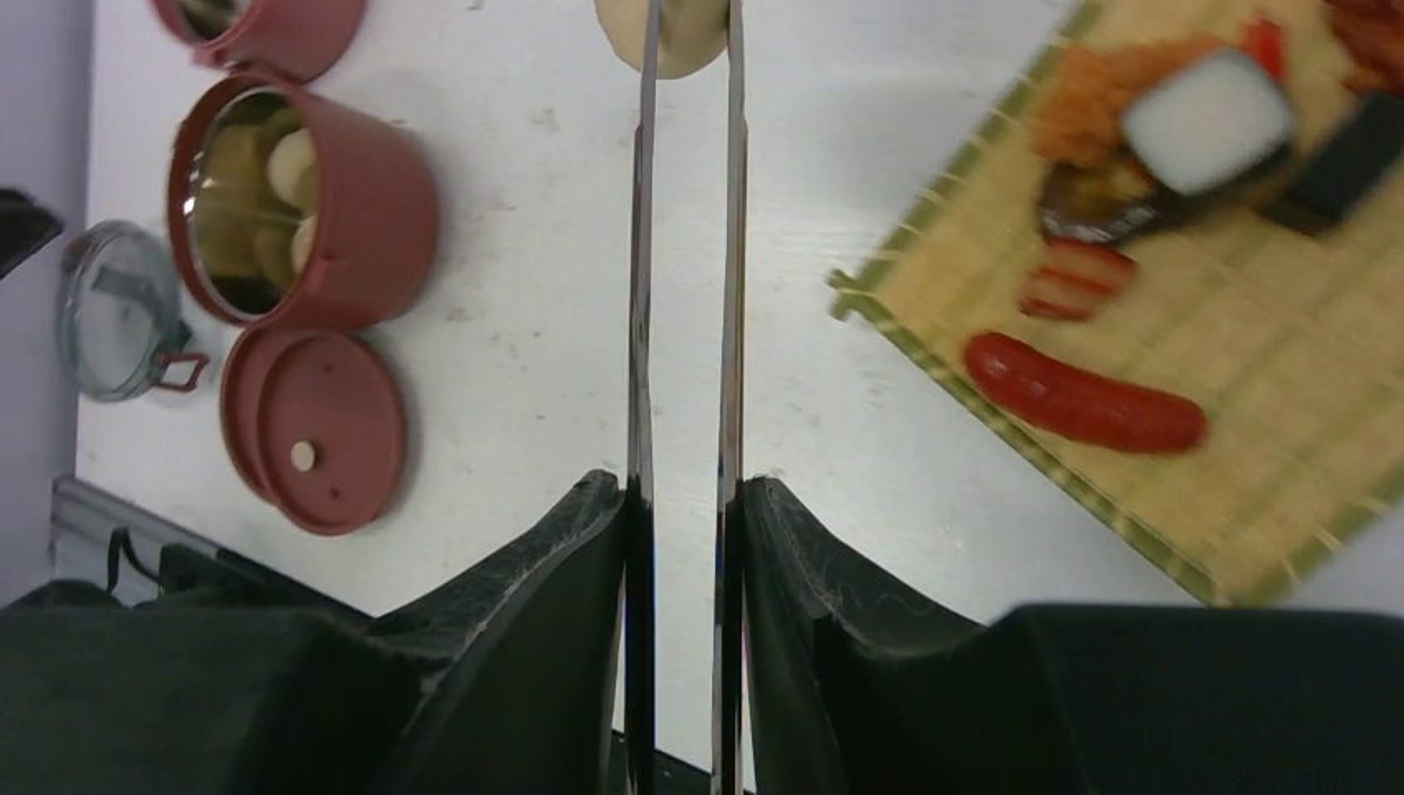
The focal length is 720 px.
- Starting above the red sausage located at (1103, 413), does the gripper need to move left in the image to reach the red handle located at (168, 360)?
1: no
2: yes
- 2
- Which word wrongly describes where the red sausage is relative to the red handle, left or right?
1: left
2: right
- 1
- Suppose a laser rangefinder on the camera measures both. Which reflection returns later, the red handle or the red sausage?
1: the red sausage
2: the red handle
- 2
